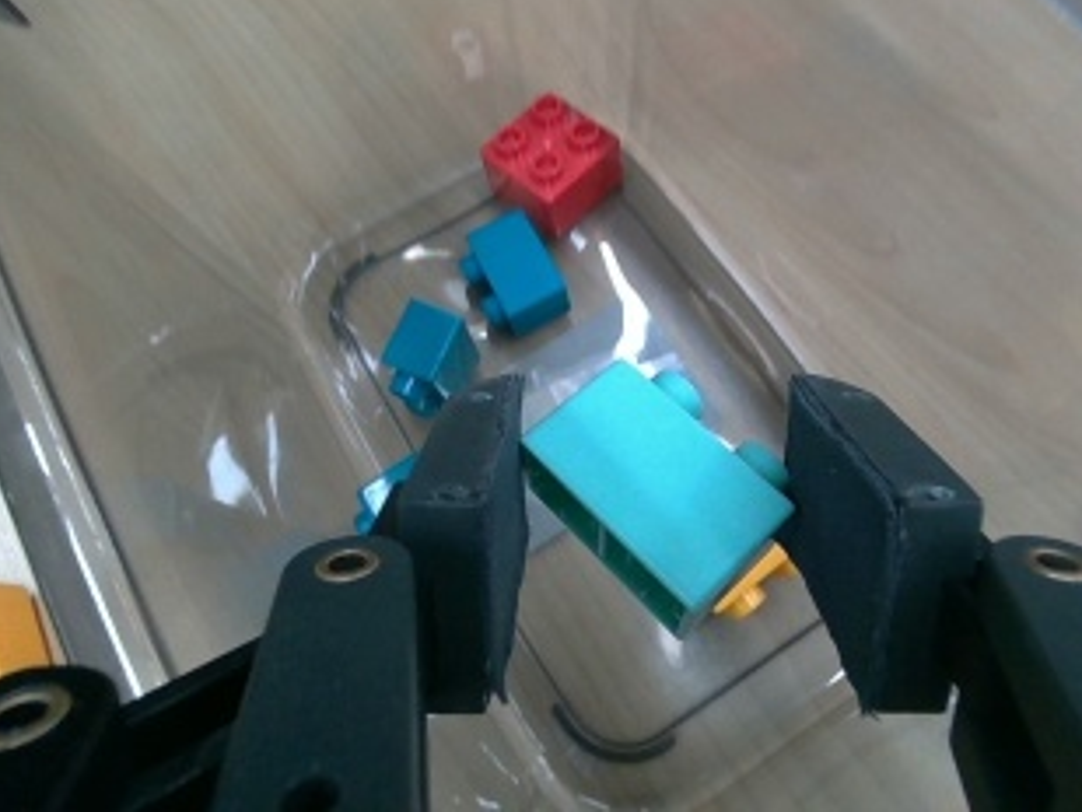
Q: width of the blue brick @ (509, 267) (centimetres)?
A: 2.1
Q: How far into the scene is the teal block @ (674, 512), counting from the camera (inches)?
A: 3.6
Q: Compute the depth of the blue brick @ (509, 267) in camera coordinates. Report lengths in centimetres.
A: 22.2
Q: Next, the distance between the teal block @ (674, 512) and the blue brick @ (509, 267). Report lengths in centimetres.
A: 14.5
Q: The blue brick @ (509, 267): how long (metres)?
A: 0.034
